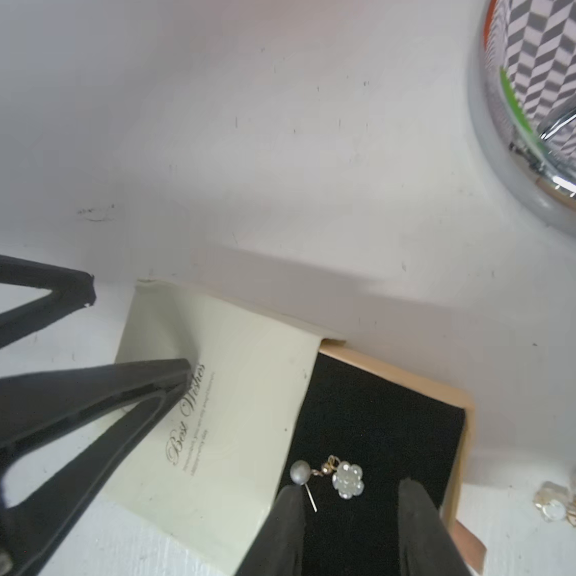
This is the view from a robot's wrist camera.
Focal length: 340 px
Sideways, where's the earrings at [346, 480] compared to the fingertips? Right: 0.7 centimeters.
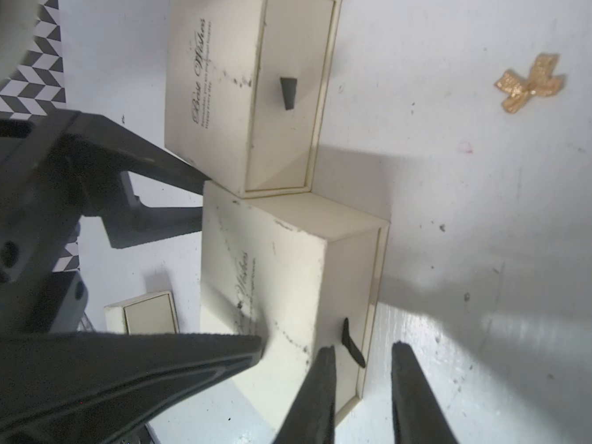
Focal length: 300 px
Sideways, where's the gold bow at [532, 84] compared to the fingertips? Right: 5.0 centimeters.
